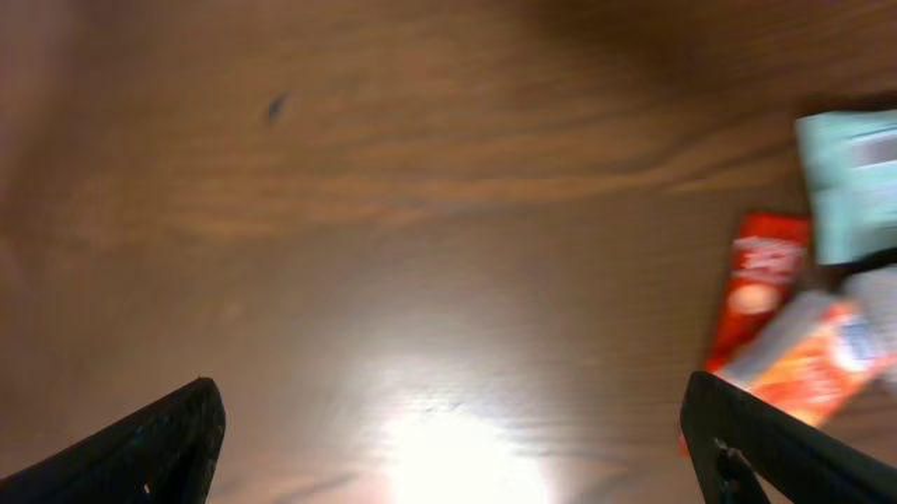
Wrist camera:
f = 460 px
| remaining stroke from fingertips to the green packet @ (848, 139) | 179 mm |
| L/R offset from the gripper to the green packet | 220 mm to the right |
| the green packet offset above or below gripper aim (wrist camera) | 24 mm up |
